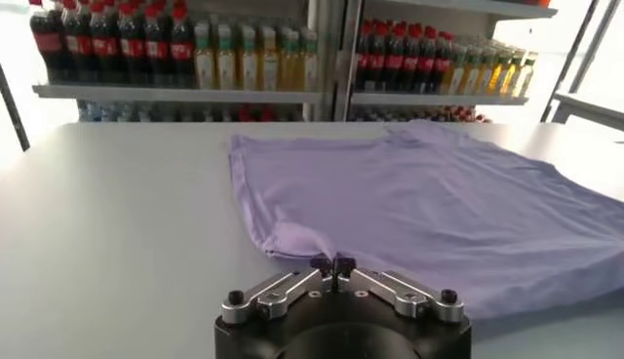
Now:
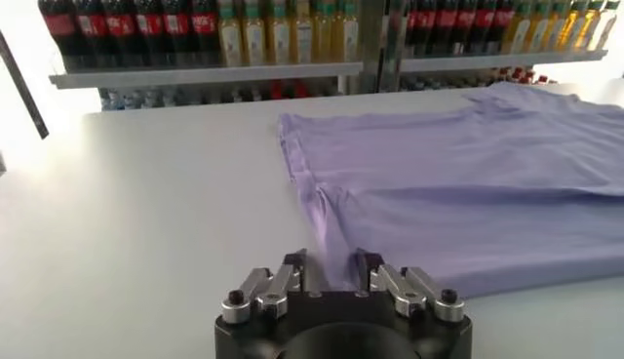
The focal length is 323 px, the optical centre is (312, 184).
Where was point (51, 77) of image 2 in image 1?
[34, 87]
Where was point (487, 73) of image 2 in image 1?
[435, 109]
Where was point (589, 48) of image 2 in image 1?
[513, 95]
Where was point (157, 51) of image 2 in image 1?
[136, 71]
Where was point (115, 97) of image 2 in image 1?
[93, 107]
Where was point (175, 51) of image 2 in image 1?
[154, 72]
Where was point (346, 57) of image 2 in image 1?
[306, 87]
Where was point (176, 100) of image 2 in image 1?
[151, 116]
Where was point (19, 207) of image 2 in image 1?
[22, 189]
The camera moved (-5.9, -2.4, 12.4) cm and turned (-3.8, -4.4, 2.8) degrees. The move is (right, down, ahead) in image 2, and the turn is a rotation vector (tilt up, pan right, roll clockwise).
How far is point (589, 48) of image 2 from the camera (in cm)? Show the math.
Same point in image 1: (513, 95)
Lens distortion: small
Without the rotation = (513, 95) rotated by (3.8, 4.4, -2.8) degrees = (549, 55)
Shift in x = 549 − 589 = -40 px
Pixels from centre = 549 − 312 = 237 px
Depth = (focal length × move right − pixels from centre × move ahead) ÷ shift = (323 × (-5.9) − 237 × 12.4) ÷ (-40) = (-1905.7 − 2938.8) ÷ (-40) = -4844.5 ÷ (-40) = 121.1 cm
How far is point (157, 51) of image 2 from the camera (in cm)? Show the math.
Same point in image 1: (136, 71)
Lens distortion: small
Without the rotation = (136, 71) rotated by (3.8, 4.4, -2.8) degrees = (157, 59)
Shift in y = 59 − 51 = 8 px, too small to triangulate
Depth ≈ 90.6 cm
